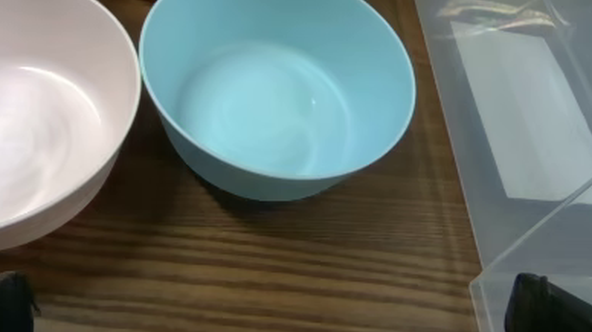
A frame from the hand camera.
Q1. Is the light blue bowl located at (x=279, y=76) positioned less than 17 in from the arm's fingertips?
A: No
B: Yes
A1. B

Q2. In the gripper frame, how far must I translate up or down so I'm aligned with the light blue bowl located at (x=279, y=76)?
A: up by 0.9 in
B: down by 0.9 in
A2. B

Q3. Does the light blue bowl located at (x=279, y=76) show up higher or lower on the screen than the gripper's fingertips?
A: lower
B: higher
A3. B

